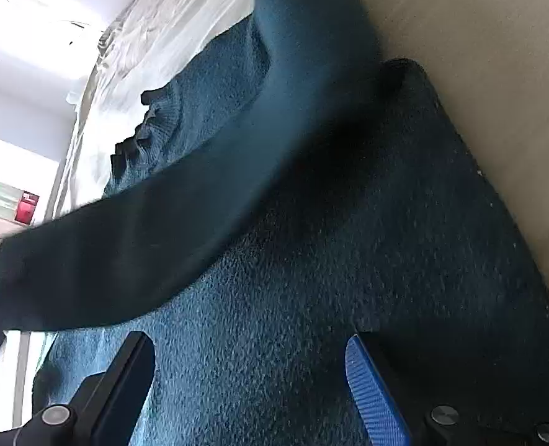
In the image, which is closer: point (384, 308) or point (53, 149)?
point (384, 308)

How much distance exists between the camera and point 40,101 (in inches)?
79.10

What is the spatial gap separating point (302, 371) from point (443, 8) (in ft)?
0.537

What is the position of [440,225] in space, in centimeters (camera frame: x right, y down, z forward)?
(5.5, 0.0, 12.0)

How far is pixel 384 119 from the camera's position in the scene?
14.9 cm

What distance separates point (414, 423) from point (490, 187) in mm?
78

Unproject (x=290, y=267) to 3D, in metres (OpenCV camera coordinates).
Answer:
(0.007, 0.018, 0.159)

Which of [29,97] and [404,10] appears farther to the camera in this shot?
[29,97]

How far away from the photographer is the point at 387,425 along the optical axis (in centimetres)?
7.6

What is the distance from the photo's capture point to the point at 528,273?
0.094 metres

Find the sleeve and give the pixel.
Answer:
(197,188)

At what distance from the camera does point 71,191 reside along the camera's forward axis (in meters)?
0.643

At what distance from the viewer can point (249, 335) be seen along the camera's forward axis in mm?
158

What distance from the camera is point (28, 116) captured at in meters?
1.956

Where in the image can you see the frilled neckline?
(142,132)

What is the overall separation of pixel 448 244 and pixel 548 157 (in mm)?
45

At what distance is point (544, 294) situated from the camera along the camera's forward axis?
8.9cm

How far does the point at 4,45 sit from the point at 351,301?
7.981 feet

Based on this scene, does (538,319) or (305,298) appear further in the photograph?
(305,298)
